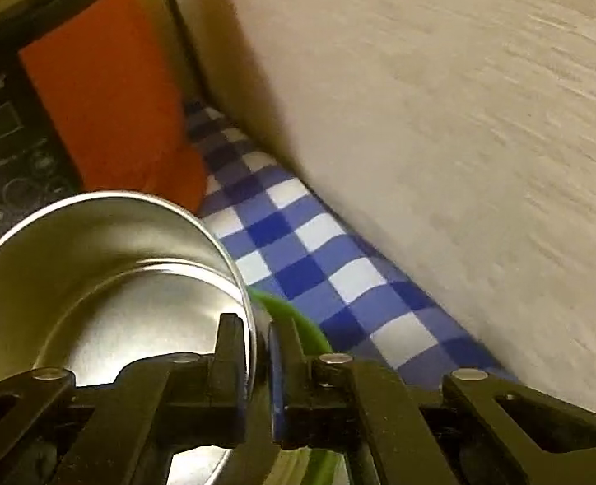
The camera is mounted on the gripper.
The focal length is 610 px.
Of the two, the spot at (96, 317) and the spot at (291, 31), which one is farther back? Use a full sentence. Of the spot at (96, 317) and the spot at (291, 31), the more distant from the viewpoint is the spot at (291, 31).
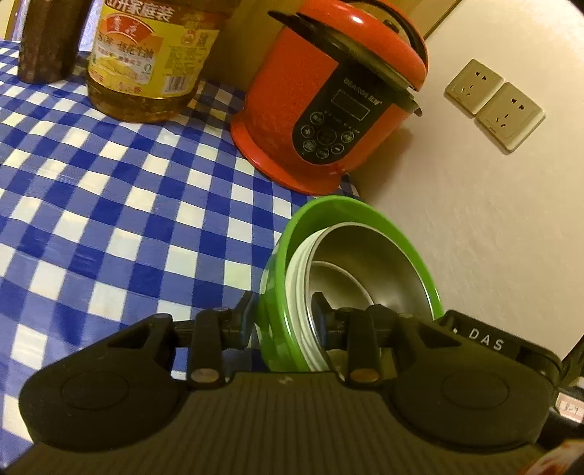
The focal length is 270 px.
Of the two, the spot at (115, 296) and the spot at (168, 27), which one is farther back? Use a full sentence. Of the spot at (115, 296) and the spot at (168, 27), the more distant from the viewpoint is the spot at (168, 27).
